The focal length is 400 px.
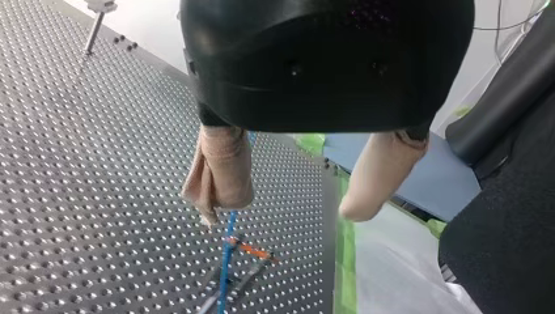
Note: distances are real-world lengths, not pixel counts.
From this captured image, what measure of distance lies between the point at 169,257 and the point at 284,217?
23.5cm

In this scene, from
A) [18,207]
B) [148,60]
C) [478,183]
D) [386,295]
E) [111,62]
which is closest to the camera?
[18,207]

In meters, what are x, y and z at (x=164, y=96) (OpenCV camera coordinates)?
(-0.223, -0.139, 0.753)

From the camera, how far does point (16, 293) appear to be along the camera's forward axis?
0.340m

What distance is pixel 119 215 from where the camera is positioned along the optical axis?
469 millimetres

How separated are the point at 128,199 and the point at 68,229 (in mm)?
88

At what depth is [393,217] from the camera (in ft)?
2.986

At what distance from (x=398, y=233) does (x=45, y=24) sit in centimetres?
80.2

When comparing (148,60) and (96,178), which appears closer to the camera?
(96,178)

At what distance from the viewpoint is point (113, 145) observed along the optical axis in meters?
0.562

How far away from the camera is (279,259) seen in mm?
565

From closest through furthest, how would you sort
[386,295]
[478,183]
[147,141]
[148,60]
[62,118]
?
[62,118]
[147,141]
[386,295]
[148,60]
[478,183]

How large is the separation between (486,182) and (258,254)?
989 mm

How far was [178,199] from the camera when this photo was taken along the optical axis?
54.9 centimetres

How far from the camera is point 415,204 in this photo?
3.300ft

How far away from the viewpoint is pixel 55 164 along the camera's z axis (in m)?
0.477

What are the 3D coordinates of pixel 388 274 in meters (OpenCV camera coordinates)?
(0.187, 0.185, 0.704)

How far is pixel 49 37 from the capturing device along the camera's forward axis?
69.1cm

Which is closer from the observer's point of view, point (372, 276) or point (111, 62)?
point (372, 276)

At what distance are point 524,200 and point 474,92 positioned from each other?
844 millimetres

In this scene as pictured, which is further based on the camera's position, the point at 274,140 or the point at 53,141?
the point at 274,140

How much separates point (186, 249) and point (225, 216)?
0.101 meters

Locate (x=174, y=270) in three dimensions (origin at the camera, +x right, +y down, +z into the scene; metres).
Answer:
(-0.121, 0.114, 0.450)
